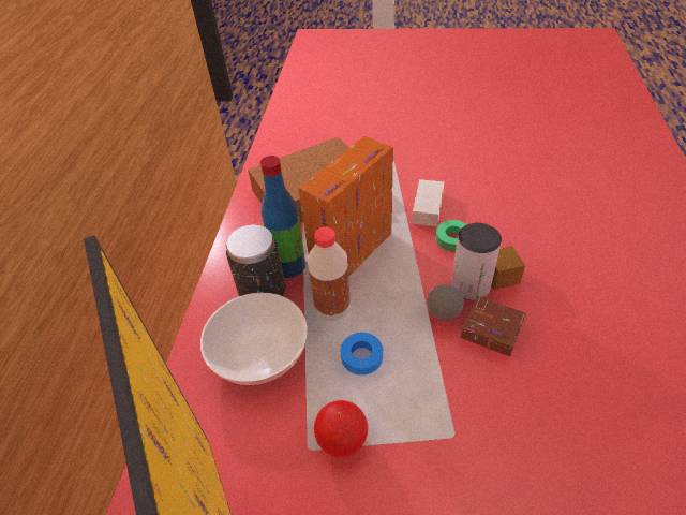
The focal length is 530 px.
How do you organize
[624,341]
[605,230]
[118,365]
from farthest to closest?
1. [605,230]
2. [624,341]
3. [118,365]

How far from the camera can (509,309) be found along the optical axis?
828mm

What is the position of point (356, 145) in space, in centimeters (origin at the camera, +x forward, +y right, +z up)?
(86.2, 2.2, 18.4)

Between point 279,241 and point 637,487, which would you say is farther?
point 279,241

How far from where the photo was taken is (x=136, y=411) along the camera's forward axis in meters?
0.295

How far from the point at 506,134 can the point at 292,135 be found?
495 mm

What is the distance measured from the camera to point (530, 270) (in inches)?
36.11

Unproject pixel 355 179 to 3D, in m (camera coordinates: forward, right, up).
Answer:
(0.802, 0.019, 0.119)

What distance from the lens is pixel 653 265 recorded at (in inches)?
35.85

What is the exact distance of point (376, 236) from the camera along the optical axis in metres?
0.950

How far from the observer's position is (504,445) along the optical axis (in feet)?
2.324

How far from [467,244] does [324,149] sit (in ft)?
1.400

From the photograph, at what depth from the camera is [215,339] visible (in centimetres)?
81.9

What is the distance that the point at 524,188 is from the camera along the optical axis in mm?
1068

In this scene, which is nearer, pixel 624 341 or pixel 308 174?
pixel 624 341

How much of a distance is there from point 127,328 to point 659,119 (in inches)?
50.03

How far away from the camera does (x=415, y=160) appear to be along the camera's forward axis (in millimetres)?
1151

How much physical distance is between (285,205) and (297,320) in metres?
0.182

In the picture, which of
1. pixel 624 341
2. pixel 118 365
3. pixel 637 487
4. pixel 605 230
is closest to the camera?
pixel 118 365

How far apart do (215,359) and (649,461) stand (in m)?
0.612

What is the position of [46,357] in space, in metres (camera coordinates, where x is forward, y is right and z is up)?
(1.043, -0.589, -0.199)

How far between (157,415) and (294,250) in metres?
0.554
